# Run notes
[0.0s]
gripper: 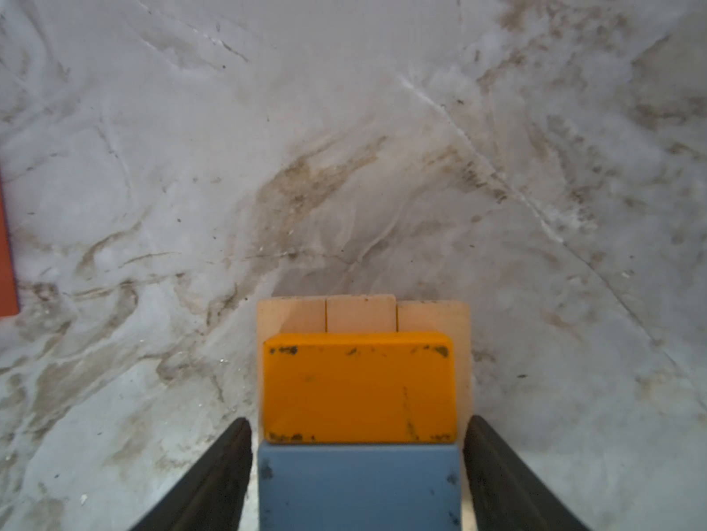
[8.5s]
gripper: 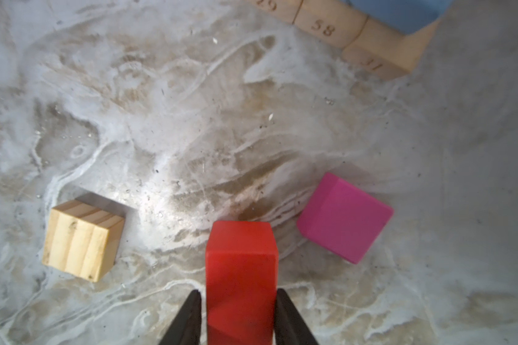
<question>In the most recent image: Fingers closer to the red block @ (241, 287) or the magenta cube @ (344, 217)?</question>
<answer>The red block</answer>
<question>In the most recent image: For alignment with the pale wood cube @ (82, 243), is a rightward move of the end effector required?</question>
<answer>No</answer>
